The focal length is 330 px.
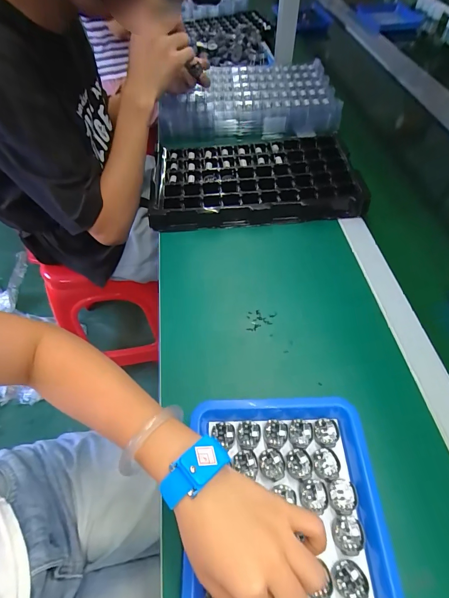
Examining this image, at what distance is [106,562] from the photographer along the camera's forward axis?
16.63 inches

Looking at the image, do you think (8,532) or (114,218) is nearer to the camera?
(8,532)

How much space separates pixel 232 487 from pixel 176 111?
657 millimetres

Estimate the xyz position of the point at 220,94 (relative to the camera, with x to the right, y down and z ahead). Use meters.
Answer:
(-0.009, -0.422, 0.678)

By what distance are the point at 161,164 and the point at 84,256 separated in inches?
9.89

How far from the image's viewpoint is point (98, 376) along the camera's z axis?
0.295 meters

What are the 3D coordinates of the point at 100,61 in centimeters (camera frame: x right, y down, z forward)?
(-40.9, -78.6, 108.7)

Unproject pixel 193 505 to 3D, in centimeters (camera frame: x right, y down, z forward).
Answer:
(-2.2, 14.9, 23.8)

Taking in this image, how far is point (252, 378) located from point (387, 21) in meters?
1.241

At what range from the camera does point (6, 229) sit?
1376 mm

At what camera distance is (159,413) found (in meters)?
0.283

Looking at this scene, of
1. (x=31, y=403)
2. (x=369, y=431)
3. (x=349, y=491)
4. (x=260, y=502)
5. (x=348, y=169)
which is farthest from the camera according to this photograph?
(x=31, y=403)

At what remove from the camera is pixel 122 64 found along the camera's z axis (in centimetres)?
104.8

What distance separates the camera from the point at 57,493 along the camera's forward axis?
0.416m

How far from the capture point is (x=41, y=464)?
0.433m

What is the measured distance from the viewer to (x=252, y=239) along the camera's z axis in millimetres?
533

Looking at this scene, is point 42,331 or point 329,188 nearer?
point 42,331

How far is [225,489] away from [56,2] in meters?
0.645

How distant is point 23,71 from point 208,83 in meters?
0.345

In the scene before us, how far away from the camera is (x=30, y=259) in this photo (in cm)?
139.5

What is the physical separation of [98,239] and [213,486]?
466mm

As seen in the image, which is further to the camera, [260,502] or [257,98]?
[257,98]

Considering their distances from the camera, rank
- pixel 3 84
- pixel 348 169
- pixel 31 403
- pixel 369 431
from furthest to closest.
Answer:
1. pixel 31 403
2. pixel 348 169
3. pixel 3 84
4. pixel 369 431
